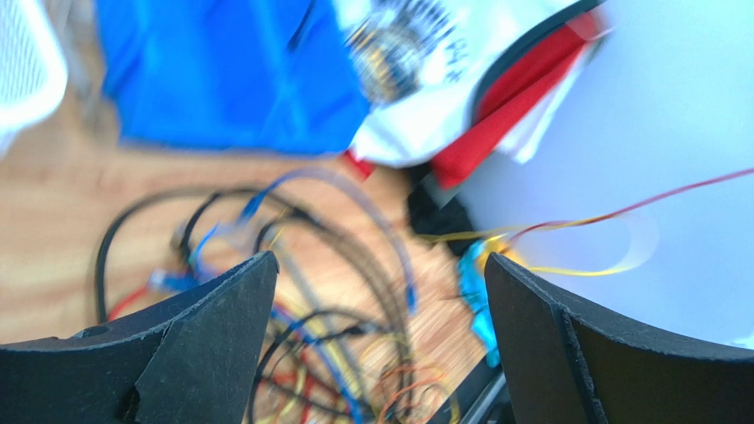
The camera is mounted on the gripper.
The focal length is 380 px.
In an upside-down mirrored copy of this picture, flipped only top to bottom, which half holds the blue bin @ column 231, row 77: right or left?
left
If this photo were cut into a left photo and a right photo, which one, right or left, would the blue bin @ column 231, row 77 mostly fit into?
left
